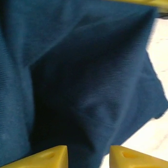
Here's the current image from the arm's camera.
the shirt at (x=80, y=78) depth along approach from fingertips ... 0.9 in
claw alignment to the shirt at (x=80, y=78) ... left: 0.2 in, up: 1.2 in
